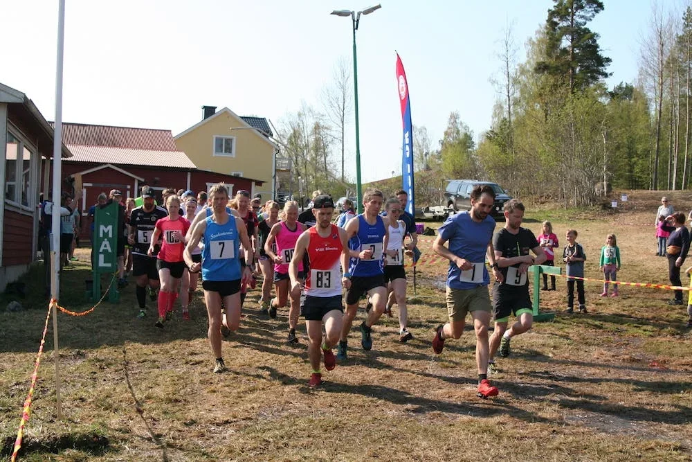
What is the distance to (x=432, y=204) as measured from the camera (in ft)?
149

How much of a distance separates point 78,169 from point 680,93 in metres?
39.6

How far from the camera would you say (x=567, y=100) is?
38.1m

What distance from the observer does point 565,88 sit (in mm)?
41094

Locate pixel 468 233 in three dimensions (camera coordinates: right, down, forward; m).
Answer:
(1.25, 0.03, 6.65)

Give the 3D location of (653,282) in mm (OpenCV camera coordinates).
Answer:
(7029, 1186, 14992)

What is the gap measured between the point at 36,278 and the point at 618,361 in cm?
1275

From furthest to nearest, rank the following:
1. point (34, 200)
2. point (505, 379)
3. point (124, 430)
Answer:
point (34, 200), point (505, 379), point (124, 430)

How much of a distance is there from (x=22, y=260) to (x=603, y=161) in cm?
3129

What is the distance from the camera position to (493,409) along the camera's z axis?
5879 mm

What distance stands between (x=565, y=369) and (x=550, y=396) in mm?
1374

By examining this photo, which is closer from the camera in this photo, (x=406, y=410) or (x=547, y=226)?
(x=406, y=410)

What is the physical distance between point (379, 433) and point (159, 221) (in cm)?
544

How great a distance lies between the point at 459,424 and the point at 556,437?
756 mm

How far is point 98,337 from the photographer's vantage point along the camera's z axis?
8.85 m

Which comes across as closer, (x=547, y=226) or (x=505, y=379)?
(x=505, y=379)

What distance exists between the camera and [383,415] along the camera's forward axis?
5664mm

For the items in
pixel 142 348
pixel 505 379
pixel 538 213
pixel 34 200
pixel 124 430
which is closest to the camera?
pixel 124 430

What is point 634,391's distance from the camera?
6.71 metres

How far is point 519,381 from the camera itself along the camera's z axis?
696 centimetres

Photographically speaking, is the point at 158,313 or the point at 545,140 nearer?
the point at 158,313

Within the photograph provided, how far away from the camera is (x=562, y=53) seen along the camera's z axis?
44.8m

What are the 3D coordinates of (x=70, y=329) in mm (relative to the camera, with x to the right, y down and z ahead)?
(-3921, 1397, 9328)
